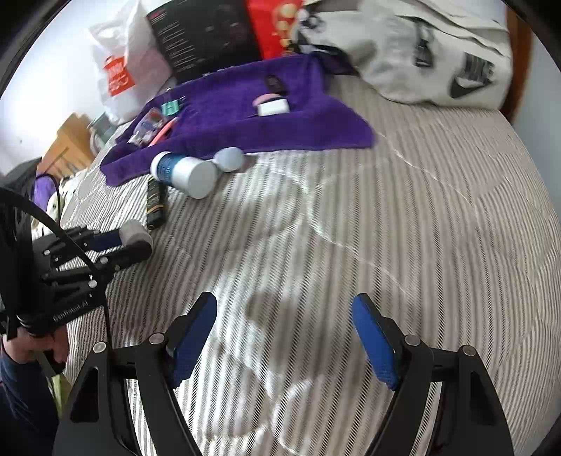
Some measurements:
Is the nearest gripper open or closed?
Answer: Wide open.
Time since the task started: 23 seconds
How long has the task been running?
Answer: 23 seconds.
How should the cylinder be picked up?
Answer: Grip it gently across its curved sides so that it doesn't roll away.
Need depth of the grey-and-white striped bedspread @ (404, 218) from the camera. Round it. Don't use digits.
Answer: Fourteen centimetres.
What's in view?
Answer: A striped cloth, a purple cloth with small items on it, a white cylinder with a dark band, a small round pale object, a small black object, a pale bag, a plastic bag, two black grippers and part of a person's hand.
